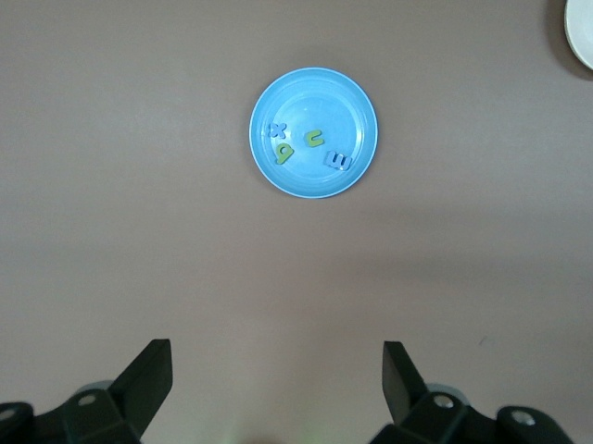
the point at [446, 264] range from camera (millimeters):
615
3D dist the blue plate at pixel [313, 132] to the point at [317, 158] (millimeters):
42
